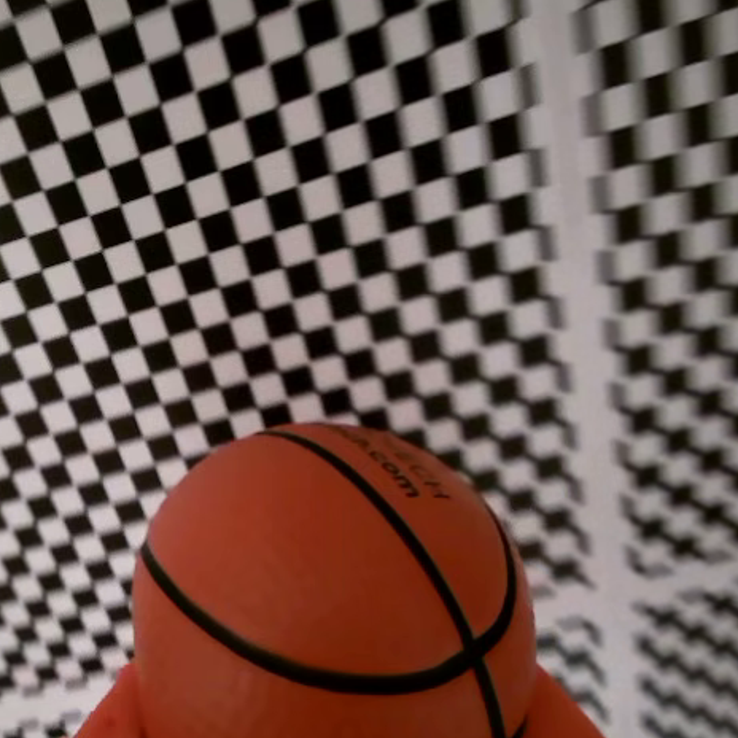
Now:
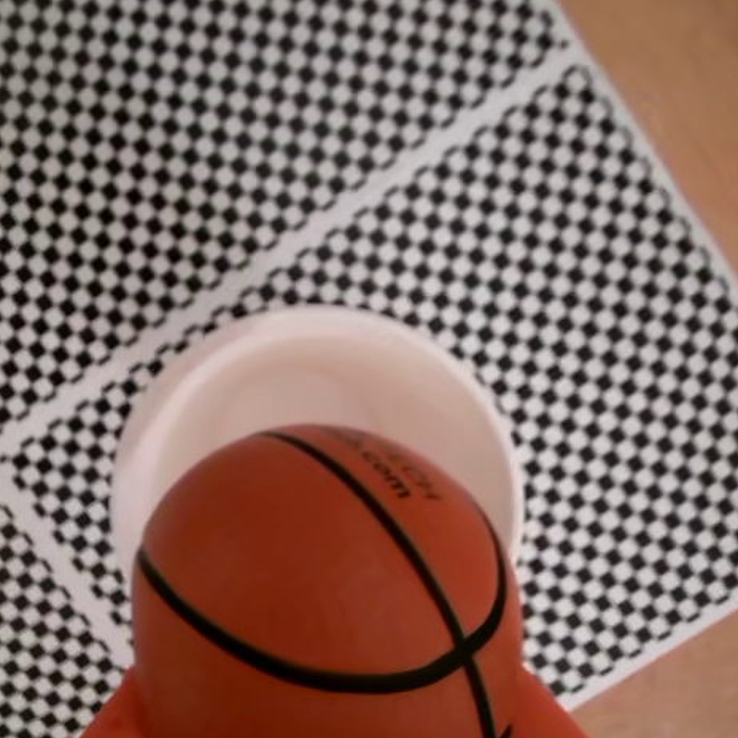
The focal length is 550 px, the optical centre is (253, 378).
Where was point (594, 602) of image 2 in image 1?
out of view
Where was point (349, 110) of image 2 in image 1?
out of view
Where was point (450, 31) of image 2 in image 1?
out of view
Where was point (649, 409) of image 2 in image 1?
out of view
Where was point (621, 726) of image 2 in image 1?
out of view
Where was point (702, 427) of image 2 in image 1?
out of view
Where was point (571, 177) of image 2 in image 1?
out of view
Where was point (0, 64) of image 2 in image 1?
out of view
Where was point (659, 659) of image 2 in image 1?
out of view
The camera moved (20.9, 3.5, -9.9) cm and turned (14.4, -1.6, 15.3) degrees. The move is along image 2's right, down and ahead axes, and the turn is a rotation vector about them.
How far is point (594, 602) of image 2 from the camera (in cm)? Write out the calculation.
Match in image 1: out of view, so can't triangulate
Estimated depth ≈ 22.1 cm
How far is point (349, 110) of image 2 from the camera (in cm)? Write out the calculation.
Match in image 1: out of view, so can't triangulate
Estimated depth ≈ 20.4 cm
